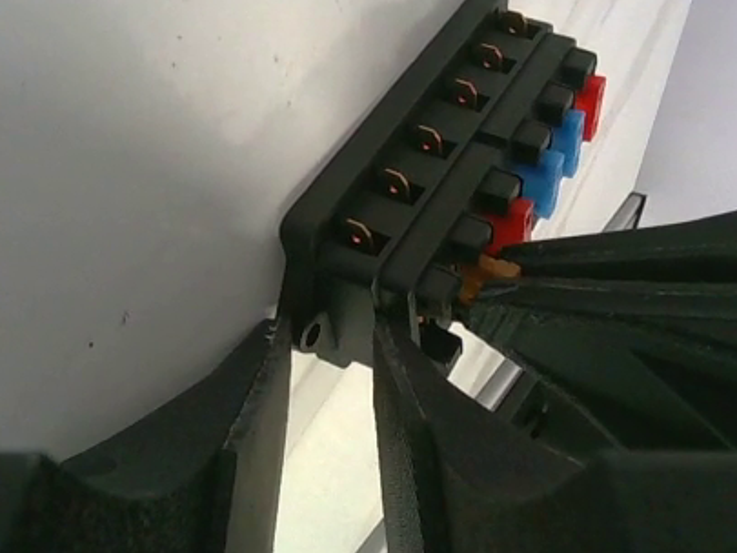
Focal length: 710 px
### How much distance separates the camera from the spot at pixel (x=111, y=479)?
6.9 cm

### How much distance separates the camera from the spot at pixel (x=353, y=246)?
14.4 cm

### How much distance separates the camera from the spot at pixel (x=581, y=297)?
13.5 cm

